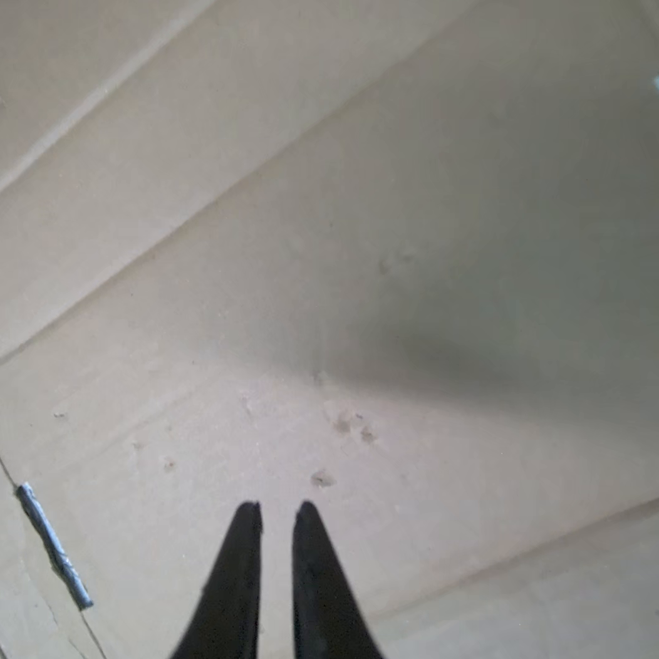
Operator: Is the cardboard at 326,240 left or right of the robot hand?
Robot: right
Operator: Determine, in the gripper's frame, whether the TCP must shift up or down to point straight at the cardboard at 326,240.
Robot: up
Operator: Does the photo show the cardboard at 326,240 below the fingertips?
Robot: no
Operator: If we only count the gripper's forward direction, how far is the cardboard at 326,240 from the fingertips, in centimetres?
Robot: 7.8
